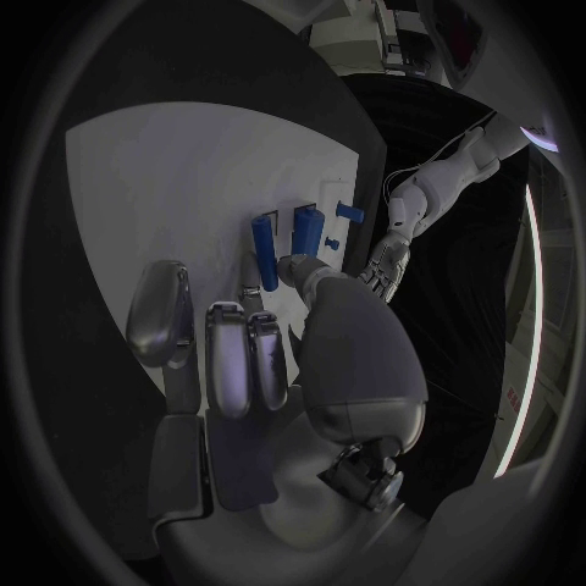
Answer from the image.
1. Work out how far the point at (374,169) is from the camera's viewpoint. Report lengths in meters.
~0.405 meters.
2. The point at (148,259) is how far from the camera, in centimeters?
~7.6 centimeters.
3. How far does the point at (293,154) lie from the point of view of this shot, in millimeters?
~143 millimeters.
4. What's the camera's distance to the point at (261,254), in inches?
~5.0 inches.
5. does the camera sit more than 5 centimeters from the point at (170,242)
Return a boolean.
True
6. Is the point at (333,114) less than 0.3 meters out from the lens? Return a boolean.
True
